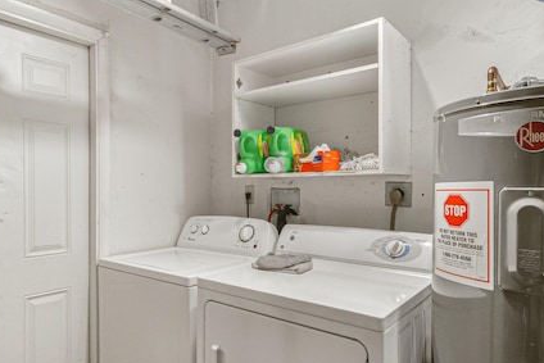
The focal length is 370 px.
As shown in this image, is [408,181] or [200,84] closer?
[408,181]

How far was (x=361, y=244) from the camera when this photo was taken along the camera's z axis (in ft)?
5.53

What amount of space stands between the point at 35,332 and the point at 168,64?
1.68 meters

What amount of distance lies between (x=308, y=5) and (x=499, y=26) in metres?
0.97

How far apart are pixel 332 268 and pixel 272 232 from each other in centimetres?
46

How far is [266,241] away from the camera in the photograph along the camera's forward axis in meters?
1.92

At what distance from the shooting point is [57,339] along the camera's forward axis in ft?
5.51

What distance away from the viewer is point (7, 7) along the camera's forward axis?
1.52 m

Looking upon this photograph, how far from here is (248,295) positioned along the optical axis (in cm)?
125

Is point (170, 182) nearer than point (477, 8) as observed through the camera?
No

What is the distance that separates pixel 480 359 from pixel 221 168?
1.86 metres

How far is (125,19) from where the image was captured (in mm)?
2033

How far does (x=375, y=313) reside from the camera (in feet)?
3.36

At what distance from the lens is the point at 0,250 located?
1.51 metres

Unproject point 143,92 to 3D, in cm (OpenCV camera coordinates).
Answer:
(-76, -51, 211)

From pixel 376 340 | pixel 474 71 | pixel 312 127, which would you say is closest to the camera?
pixel 376 340

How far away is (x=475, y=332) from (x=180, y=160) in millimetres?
1823

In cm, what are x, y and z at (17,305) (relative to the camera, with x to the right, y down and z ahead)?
(-119, 58, 155)

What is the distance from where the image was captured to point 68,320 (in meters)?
1.73

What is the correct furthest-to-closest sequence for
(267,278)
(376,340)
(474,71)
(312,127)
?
(312,127), (474,71), (267,278), (376,340)

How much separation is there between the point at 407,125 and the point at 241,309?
1.18 meters

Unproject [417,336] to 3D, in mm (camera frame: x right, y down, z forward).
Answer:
(478, 521, 1240)

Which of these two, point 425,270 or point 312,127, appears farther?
point 312,127
